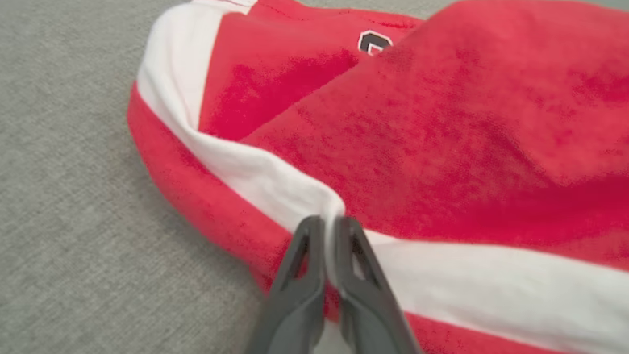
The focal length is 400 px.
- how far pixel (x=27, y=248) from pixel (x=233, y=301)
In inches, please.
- ~2.2 in
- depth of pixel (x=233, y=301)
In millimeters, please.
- It's roughly 114 mm from the lens.
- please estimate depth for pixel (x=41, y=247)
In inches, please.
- 4.3 in from the camera.
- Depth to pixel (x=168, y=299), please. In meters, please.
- Looks like 0.110 m.
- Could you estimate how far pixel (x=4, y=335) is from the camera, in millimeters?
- 94 mm or so.
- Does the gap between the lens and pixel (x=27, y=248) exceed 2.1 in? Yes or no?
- yes
